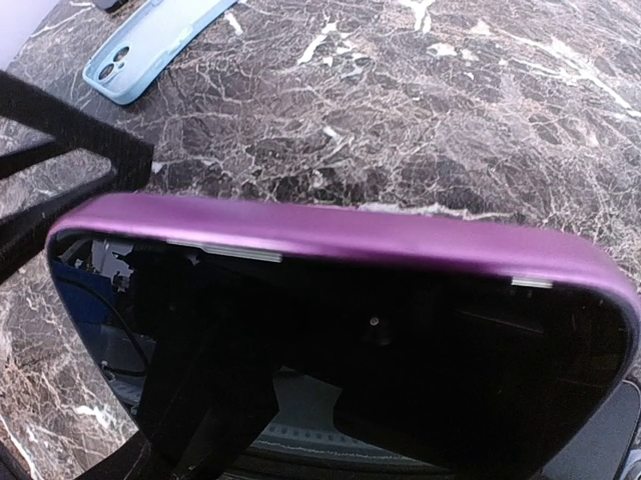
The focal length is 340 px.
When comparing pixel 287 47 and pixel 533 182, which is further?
pixel 287 47

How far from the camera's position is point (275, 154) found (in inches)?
6.17

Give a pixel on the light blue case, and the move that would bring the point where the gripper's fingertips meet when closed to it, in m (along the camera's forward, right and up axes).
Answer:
(152, 48), offset (0.103, -0.112, 0.187)

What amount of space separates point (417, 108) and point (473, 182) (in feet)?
0.148

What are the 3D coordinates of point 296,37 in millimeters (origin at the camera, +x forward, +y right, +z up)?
(178, -9, 120)

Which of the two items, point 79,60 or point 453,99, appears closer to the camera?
point 453,99

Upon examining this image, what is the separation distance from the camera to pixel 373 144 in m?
0.149

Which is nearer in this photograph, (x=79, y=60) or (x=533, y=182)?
(x=533, y=182)

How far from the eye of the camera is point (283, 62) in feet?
0.569

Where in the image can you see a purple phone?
[351,232]

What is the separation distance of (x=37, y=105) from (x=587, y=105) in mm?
234

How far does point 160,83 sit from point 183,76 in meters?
0.017

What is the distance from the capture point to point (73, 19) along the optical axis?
0.262 metres

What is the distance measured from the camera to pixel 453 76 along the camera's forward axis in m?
0.153

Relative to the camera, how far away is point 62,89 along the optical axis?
0.218 metres

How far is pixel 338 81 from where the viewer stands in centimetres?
16.3

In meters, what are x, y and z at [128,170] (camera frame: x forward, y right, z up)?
(0.099, -0.059, 0.023)

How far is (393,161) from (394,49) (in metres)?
0.072

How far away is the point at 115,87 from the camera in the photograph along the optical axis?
0.194 m
